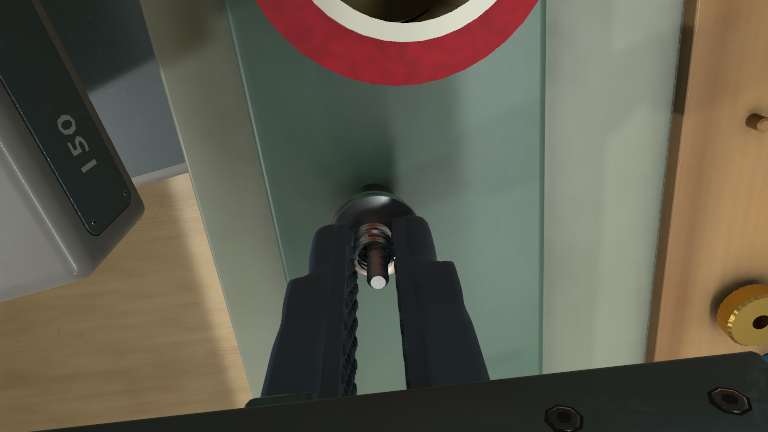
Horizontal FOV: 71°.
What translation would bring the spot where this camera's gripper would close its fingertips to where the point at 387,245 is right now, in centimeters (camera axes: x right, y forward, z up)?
(0.4, -1.0, 0.2)

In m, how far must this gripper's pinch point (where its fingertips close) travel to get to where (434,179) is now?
0.041

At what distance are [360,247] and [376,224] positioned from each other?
0.041ft

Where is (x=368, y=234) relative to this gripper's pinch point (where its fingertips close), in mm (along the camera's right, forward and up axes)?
(-1, -7, 5)

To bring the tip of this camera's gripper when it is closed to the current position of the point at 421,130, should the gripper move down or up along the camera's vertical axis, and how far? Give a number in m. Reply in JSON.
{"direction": "up", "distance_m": 0.039}

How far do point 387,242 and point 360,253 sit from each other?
0.040 ft

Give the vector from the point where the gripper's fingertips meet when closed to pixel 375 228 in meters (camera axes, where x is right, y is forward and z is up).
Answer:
(0.001, -0.003, 0.006)

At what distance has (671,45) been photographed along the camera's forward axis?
18.7cm

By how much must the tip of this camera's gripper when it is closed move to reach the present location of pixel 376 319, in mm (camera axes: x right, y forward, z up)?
(0, 50, -31)

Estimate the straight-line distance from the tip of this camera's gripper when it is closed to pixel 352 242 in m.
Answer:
0.008

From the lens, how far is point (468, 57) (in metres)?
0.074

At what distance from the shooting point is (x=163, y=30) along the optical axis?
17.9cm

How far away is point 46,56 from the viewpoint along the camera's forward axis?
0.289 metres

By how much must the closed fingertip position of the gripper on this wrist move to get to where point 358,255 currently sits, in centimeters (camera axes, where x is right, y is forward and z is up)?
(-0.5, -0.3, -0.2)

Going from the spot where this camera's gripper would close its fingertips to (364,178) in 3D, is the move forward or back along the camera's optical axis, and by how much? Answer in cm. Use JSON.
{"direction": "forward", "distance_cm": 2.5}

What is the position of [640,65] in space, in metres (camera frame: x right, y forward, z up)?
(0.090, 0.190, 0.053)

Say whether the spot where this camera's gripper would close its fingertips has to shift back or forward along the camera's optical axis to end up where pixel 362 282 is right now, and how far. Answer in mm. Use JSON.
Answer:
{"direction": "forward", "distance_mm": 43}

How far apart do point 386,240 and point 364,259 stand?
0.011 meters

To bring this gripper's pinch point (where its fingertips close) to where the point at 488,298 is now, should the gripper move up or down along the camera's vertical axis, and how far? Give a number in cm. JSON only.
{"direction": "down", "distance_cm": 2.2}

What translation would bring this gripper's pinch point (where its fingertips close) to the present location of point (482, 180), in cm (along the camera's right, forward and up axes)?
(3.8, 2.7, 2.3)
